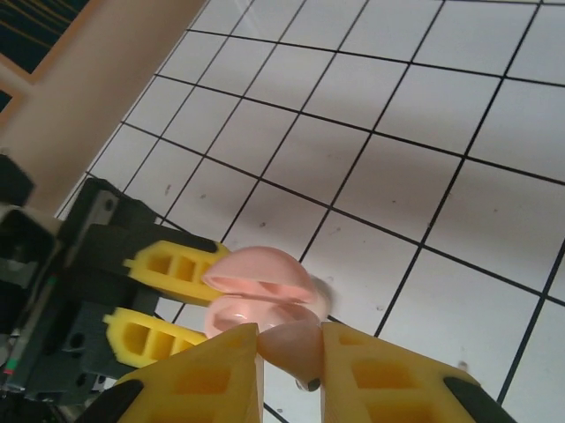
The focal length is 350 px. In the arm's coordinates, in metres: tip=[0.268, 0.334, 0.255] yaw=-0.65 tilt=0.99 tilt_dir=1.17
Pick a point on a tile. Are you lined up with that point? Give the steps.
Tile: at (499, 222)
Where the gripper would land if it went straight down: (289, 343)
Gap right in the image ≈ 0.112 m
Gap up in the image ≈ 0.120 m
Image right, in the arm's axes = (cos(yaw), sin(yaw)) = (cos(-0.65), sin(-0.65)) = (0.796, -0.605)
Image up, in the arm's axes = (-sin(yaw), cos(yaw)) = (0.605, 0.796)
Move = gap right · image right + gap up · image up = 0.112 · (0.796, -0.605) + 0.120 · (0.605, 0.796) = (0.162, 0.028) m
Target = tip + move = (0.268, 0.334) + (0.162, 0.028) = (0.430, 0.362) m
Length of the move = √(0.162² + 0.028²) = 0.164 m
Lined up (within 0.02 m)? 0.164 ≥ 0.02, so no
